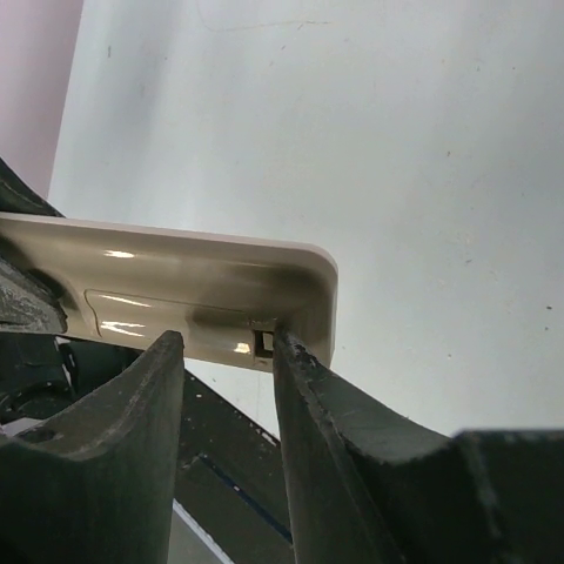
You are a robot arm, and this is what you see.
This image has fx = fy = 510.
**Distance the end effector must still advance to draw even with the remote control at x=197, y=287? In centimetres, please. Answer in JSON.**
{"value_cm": 1.4}

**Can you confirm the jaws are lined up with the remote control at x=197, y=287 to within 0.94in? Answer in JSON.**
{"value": true}

